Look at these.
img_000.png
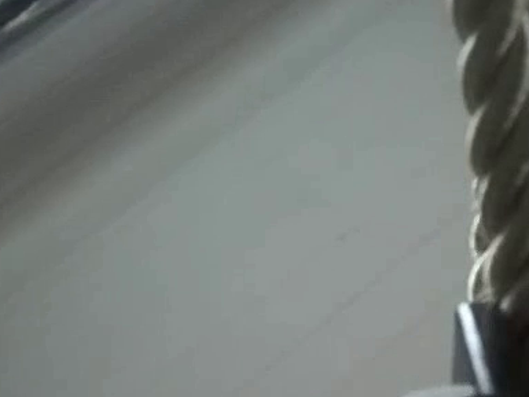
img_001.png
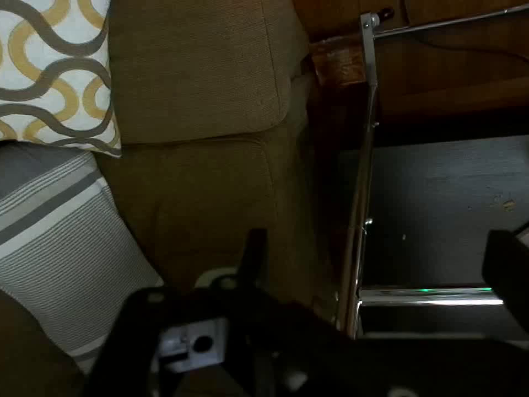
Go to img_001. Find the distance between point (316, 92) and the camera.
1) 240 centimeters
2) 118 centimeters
2

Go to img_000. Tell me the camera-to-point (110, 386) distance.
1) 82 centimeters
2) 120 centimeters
2

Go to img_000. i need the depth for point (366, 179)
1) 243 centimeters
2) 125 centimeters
2

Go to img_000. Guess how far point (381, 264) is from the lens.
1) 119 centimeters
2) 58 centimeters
1

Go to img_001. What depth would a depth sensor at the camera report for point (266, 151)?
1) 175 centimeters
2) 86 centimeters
2

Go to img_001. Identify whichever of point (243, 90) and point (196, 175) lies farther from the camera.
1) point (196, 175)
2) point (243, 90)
1

